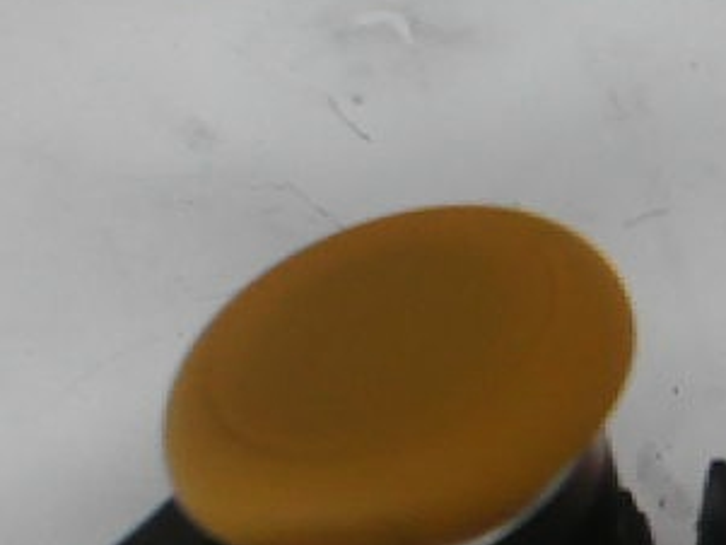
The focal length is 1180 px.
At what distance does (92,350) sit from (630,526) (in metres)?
0.151

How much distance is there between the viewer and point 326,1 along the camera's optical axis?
0.236m

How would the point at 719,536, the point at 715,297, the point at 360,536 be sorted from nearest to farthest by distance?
the point at 360,536
the point at 719,536
the point at 715,297

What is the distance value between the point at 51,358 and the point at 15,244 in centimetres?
2.3

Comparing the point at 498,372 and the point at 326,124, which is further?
the point at 326,124

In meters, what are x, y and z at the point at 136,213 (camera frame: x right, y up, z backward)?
(-0.043, 0.011, -0.237)

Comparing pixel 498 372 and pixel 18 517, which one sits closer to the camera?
pixel 498 372

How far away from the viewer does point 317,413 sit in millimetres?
94

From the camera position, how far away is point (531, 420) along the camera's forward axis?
0.294ft

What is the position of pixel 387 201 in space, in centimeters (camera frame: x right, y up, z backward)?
(0.5, 1.4, -23.6)

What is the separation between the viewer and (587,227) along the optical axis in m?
0.235

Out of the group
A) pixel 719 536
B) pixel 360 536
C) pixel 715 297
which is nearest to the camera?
pixel 360 536

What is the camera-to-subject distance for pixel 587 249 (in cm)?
10.1

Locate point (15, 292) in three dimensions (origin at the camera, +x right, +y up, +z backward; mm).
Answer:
(-65, -4, -237)

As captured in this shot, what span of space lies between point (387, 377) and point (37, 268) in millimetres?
155

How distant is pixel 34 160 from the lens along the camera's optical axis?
0.778 feet

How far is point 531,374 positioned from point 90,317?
0.521 ft

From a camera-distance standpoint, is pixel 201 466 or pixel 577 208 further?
pixel 577 208

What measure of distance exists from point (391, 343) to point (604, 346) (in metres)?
0.017

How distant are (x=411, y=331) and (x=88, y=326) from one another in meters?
0.149

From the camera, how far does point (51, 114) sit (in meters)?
0.237

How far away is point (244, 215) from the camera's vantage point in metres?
0.236

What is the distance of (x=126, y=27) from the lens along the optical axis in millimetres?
237
